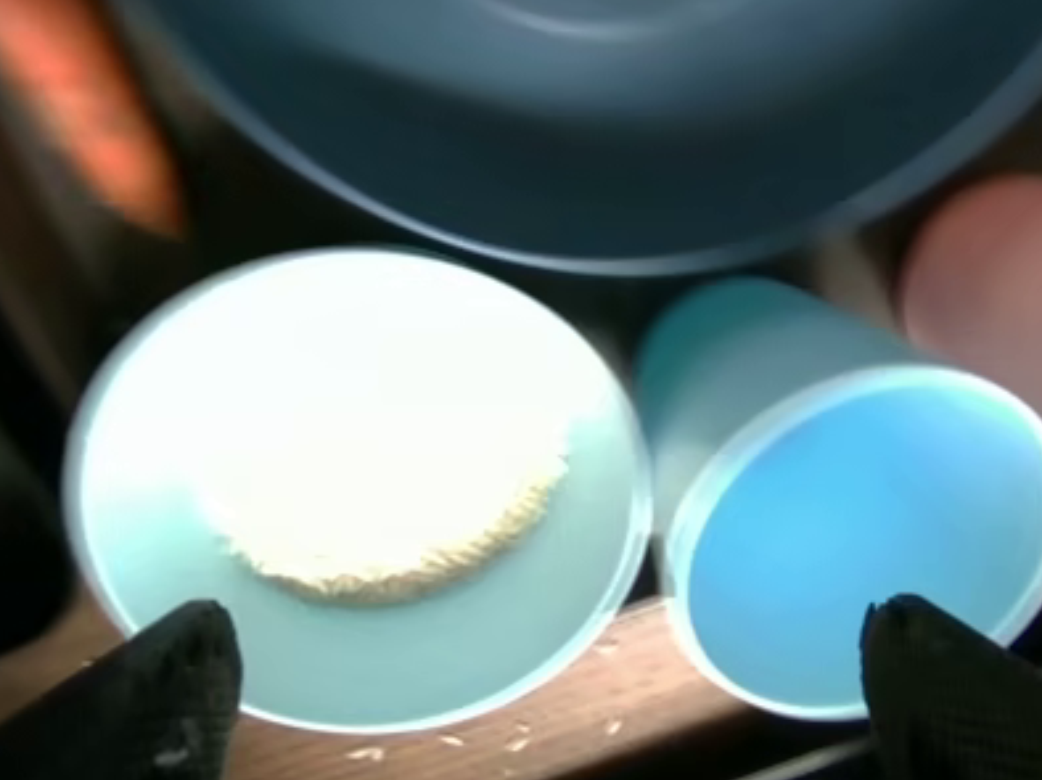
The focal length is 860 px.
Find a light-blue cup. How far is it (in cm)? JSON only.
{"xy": [860, 474], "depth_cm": 19.8}
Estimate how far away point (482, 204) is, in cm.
17.3
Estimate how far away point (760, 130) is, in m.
0.19
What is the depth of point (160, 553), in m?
0.20
